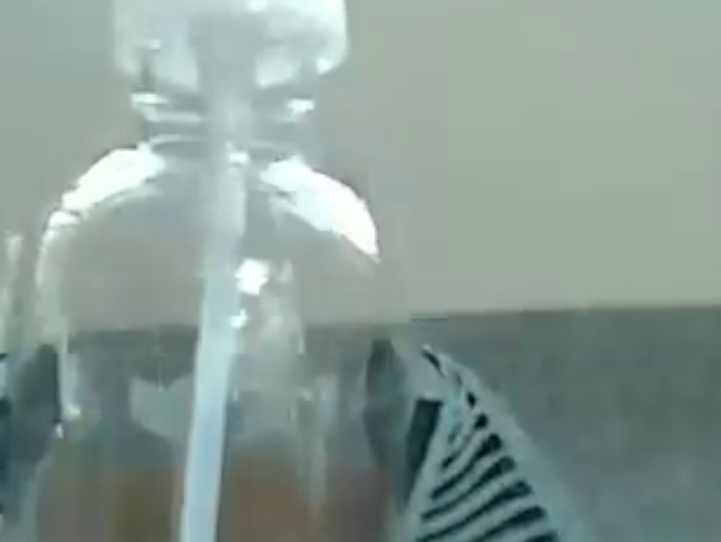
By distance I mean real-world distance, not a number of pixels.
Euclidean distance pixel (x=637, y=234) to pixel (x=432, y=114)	4.3in
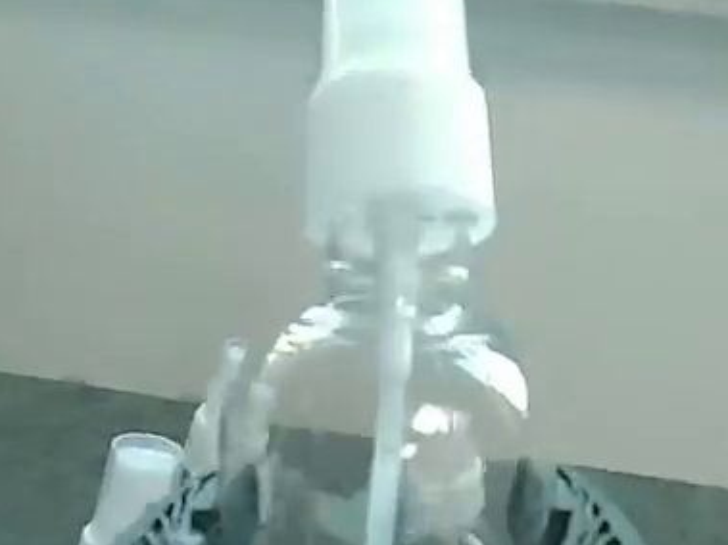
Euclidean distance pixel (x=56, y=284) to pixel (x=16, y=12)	5.6in
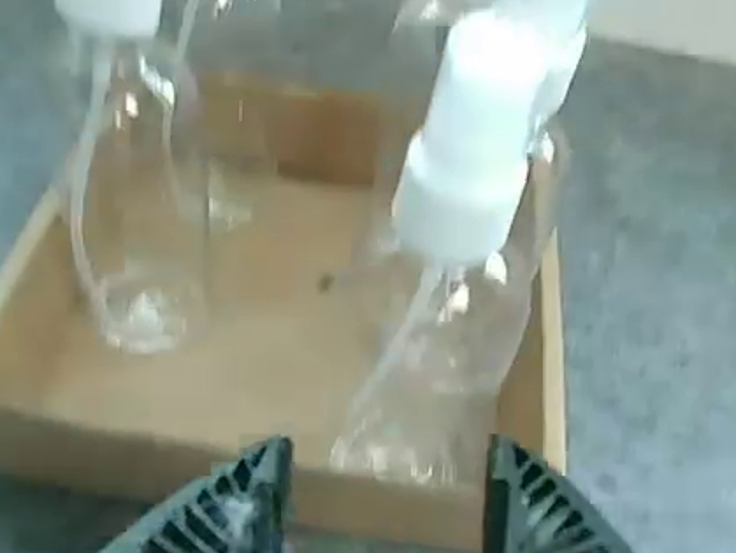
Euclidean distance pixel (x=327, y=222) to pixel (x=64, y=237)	3.8in
